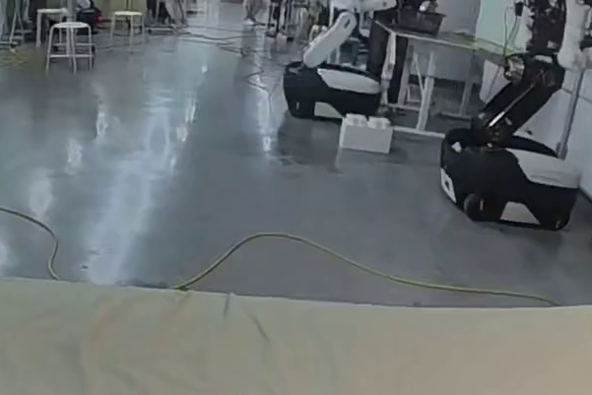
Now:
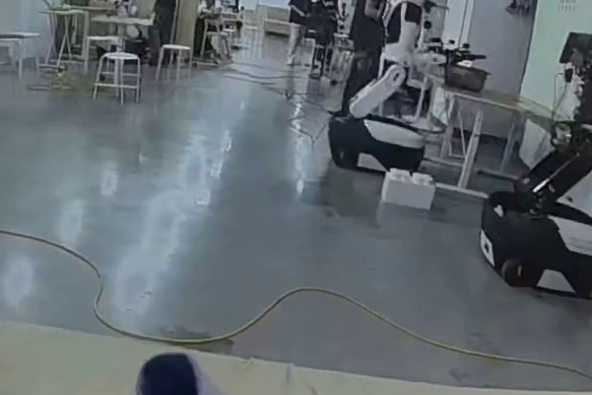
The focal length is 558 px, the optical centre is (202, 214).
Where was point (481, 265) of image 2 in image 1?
[443, 203]
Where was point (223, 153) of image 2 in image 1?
[187, 115]
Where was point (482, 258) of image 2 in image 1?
[443, 196]
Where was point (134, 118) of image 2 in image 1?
[90, 87]
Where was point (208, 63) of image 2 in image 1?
[163, 28]
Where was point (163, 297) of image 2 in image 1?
[131, 256]
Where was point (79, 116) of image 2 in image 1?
[34, 88]
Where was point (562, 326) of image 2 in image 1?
[529, 258]
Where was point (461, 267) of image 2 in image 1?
[423, 206]
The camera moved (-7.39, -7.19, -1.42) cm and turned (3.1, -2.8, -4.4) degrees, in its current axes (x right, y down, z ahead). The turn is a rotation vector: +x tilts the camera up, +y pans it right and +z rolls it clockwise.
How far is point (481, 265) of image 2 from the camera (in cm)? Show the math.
Match in image 1: (443, 203)
Lens distortion: too large to triangulate
Estimated depth ≈ 263.2 cm
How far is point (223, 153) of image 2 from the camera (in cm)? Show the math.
Match in image 1: (187, 115)
Lens distortion: small
Corrected for the turn = (187, 115) rotated by (-3.1, 2.8, 4.4) degrees = (221, 146)
Parallax in y = 146 − 153 = -7 px, too small to triangulate
Estimated depth ≈ 391.7 cm
